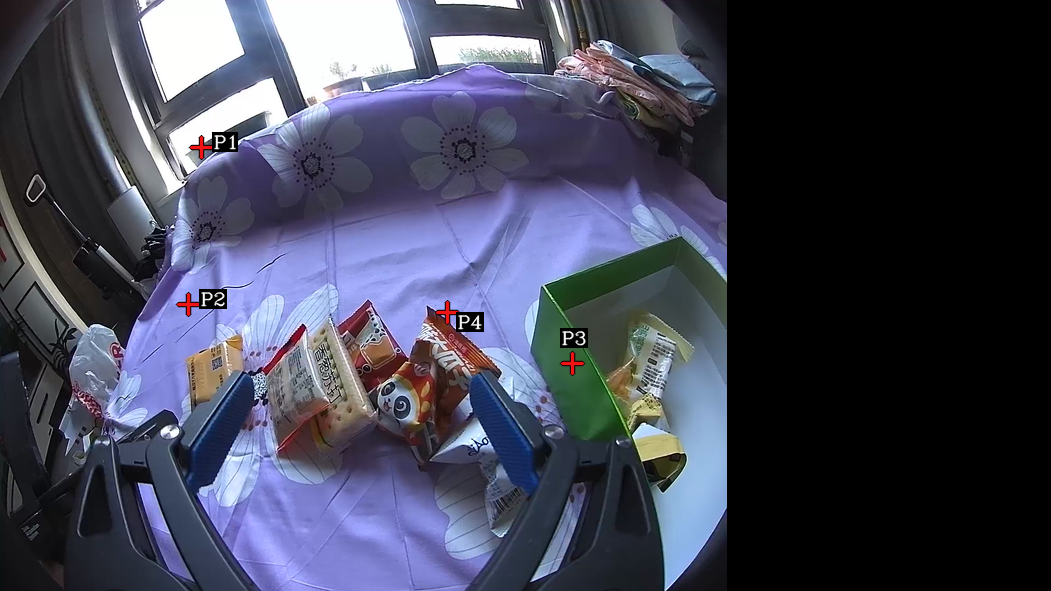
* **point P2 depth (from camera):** 15.8 inches
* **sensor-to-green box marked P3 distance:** 5.1 inches
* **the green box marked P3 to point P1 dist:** 57.7 inches
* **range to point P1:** 40.0 inches
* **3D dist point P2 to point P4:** 15.7 inches
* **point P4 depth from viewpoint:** 10.1 inches
